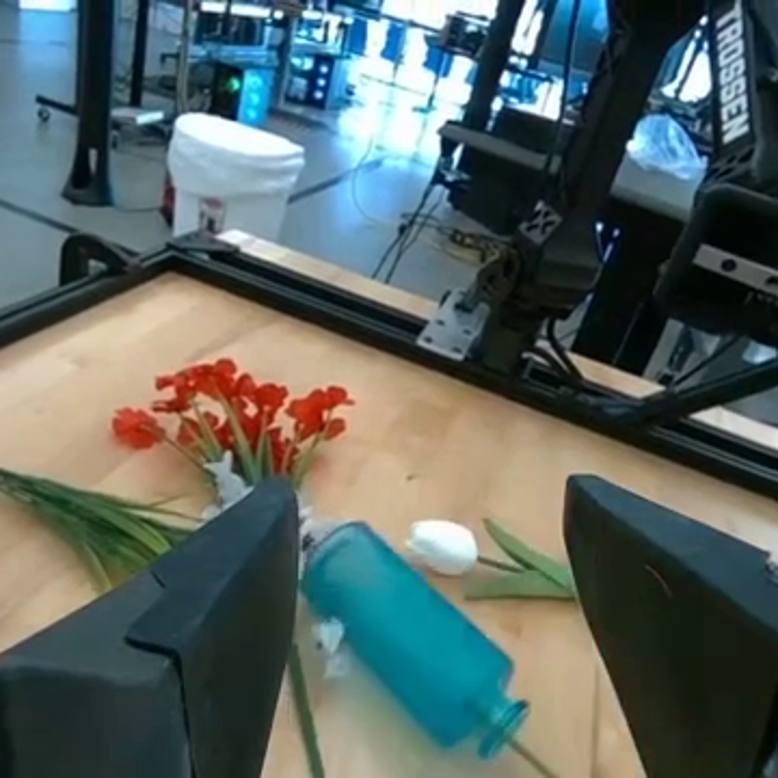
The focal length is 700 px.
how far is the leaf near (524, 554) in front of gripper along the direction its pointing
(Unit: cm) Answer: 32.8 cm.
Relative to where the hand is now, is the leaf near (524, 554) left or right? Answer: Right.
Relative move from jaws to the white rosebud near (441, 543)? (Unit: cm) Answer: Right: 3.9 cm, down: 18.8 cm, forward: 29.6 cm.
